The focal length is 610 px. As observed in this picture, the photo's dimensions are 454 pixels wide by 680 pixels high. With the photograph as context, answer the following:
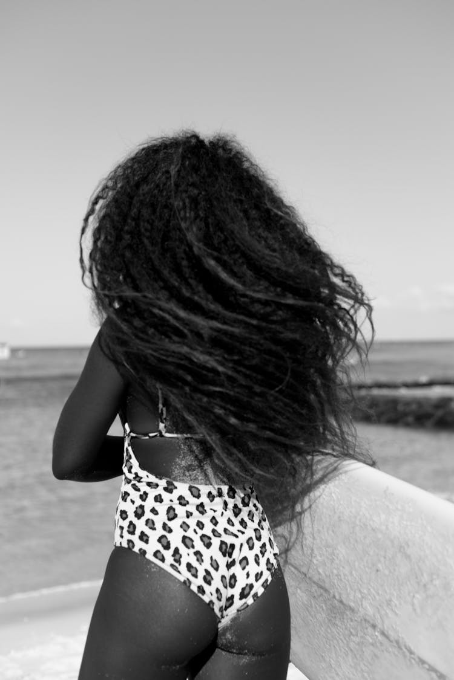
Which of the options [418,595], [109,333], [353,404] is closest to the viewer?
[109,333]

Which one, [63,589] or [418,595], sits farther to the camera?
[63,589]

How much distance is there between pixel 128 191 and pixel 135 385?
0.44 meters

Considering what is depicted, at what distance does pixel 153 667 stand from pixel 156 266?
0.75 metres

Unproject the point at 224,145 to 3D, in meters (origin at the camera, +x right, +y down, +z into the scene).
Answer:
(-0.01, -0.44, 1.40)

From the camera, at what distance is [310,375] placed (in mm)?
1303

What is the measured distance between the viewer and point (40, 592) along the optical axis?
12.2ft

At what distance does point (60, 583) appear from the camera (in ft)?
15.1

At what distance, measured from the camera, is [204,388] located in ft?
3.83

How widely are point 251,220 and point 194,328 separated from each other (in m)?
0.29

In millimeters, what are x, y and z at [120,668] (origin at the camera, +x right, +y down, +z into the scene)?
(-195, 606, 1125)

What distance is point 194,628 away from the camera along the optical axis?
1.15m

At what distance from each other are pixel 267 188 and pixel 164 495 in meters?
0.70

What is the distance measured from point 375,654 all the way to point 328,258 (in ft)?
3.32

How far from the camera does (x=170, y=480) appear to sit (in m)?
1.22

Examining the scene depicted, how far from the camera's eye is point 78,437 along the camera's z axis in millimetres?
1221

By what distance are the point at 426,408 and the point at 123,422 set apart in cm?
1356

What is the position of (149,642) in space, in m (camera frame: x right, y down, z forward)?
(-0.14, 0.56, 1.13)

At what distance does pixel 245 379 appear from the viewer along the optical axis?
1188 millimetres

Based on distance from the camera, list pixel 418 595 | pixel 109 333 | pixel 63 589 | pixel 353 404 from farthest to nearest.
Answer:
pixel 63 589, pixel 353 404, pixel 418 595, pixel 109 333

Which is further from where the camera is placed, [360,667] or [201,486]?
[360,667]

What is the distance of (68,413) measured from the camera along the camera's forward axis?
1208mm

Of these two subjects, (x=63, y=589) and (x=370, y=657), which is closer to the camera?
(x=370, y=657)
